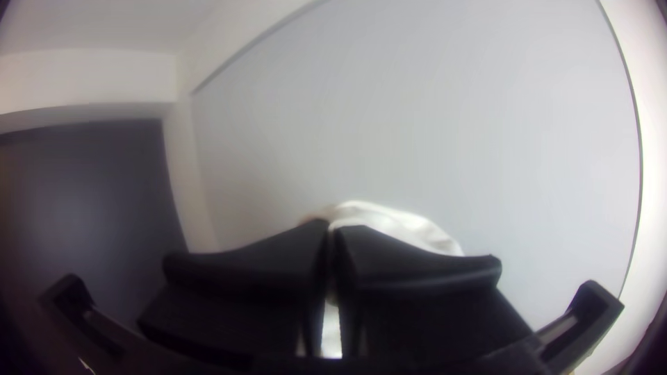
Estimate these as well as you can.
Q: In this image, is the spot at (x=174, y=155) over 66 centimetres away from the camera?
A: Yes
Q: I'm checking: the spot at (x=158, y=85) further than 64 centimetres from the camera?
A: Yes
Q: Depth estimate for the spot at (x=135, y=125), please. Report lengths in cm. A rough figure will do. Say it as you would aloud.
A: One hundred twenty-nine centimetres
